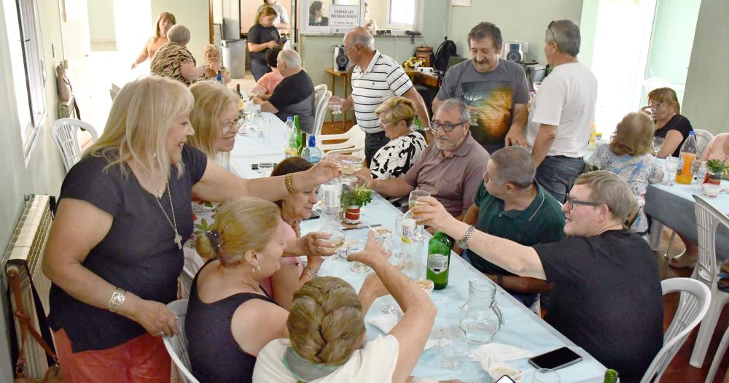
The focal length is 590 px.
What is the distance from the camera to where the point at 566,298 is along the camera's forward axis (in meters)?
2.09

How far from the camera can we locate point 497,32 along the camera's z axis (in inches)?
156

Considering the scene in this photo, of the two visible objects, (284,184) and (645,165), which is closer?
(284,184)

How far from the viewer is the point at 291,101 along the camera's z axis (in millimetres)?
5262

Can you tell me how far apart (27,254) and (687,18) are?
621cm

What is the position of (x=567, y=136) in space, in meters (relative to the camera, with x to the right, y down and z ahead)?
(1.30, -0.35, 3.75)

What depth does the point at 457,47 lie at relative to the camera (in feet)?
28.0

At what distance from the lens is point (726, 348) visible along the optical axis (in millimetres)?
3045

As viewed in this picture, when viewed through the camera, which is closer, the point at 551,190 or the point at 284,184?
the point at 284,184

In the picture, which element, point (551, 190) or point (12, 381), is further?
point (551, 190)

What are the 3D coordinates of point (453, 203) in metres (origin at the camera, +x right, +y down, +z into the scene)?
(0.52, 0.07, 3.39)

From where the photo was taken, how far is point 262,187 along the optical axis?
8.02 feet

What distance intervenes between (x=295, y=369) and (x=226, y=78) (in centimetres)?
537

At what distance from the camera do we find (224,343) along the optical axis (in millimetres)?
1585

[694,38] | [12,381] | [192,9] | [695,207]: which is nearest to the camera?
[12,381]

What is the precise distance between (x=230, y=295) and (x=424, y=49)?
7353 millimetres

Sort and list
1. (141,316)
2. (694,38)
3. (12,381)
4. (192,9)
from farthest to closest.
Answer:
1. (192,9)
2. (694,38)
3. (12,381)
4. (141,316)

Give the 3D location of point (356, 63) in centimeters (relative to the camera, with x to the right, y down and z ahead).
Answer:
(-7, -104, 474)

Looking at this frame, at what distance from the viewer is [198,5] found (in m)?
8.24

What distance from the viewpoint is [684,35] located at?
6008 mm

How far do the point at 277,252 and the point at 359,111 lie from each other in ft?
10.3

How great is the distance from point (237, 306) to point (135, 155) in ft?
1.86

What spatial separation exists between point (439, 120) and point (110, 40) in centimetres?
1322
